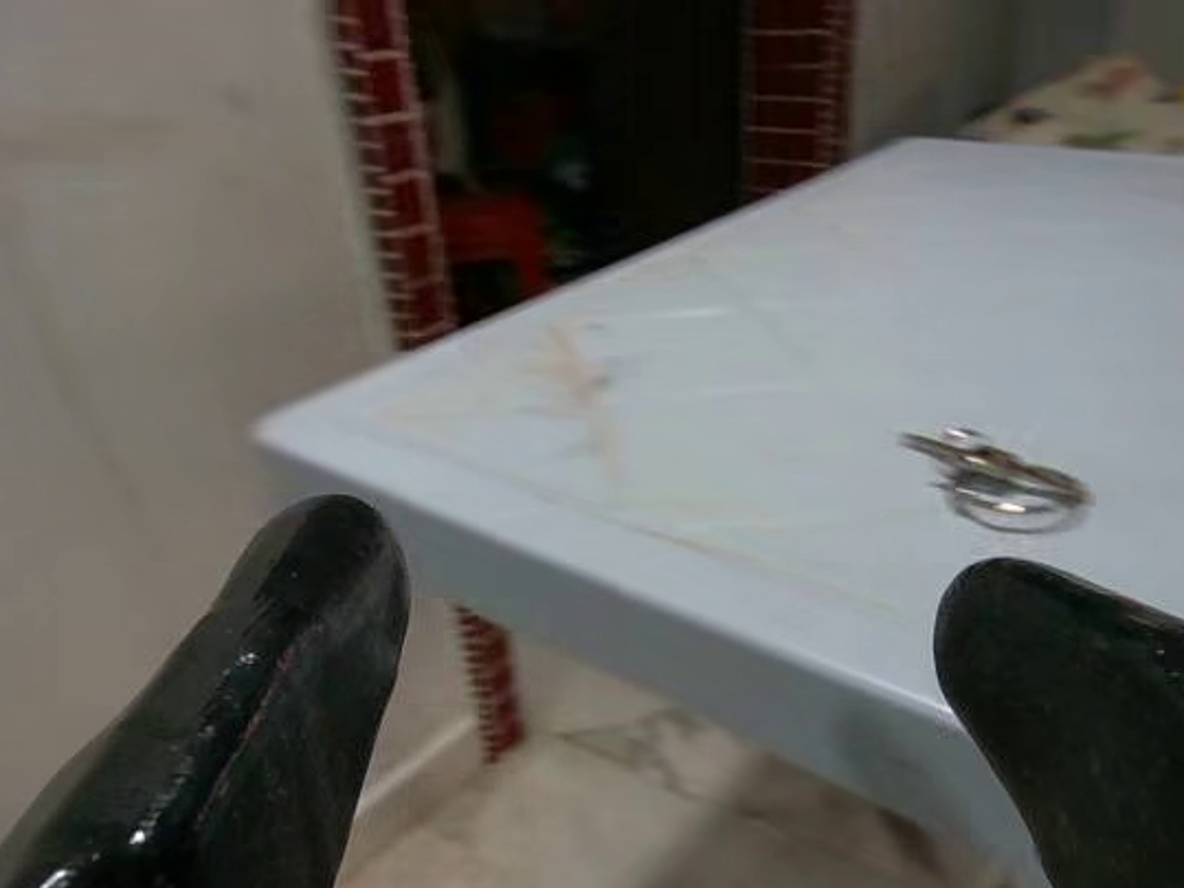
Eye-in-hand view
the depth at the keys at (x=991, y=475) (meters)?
0.316 m
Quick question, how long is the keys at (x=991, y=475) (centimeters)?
7.1 cm
